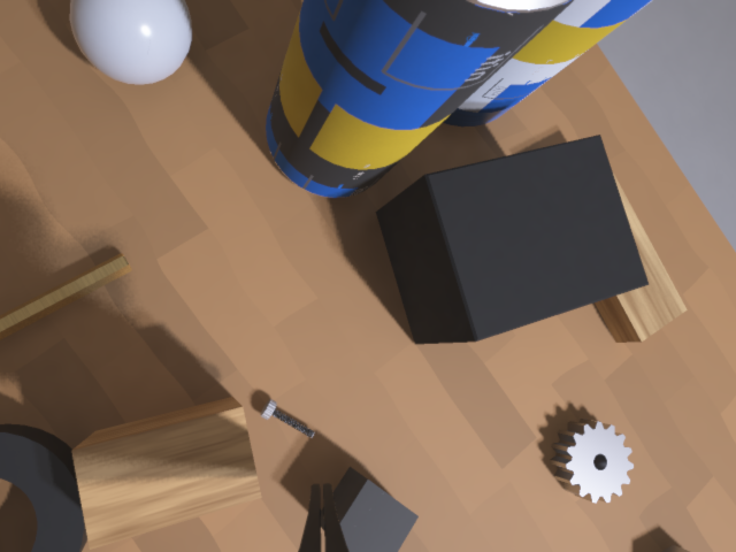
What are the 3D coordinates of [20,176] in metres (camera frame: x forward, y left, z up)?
(0.189, 0.123, 0.035)

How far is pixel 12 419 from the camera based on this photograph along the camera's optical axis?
179 mm

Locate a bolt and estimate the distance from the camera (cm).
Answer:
(283, 418), 20.2 cm

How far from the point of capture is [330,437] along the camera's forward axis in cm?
21.1

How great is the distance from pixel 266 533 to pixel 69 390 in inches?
3.38

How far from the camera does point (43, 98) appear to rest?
19.5 cm

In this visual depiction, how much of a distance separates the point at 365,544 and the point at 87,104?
0.607 ft

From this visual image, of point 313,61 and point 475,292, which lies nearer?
point 313,61

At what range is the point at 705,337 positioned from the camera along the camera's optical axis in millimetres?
271

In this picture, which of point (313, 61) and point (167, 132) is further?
point (167, 132)

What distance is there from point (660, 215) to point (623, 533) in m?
0.14

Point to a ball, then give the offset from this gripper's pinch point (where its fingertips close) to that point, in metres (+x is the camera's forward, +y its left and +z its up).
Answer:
[132, 37], offset (0.013, 0.062, 0.138)

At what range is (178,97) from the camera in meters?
0.21

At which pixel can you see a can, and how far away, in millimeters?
(384, 81), 130 millimeters

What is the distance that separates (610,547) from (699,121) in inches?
63.39

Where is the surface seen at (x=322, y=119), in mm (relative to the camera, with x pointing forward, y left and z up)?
(160, 13, 45)

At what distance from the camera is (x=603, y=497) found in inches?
9.10

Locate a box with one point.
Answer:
(510,242)

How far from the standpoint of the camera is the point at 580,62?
10.67 inches

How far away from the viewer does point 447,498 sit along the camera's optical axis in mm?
222

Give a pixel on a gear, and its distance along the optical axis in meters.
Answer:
(591,460), 0.231 meters

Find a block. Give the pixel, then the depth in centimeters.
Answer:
(369, 515), 18.9 centimeters
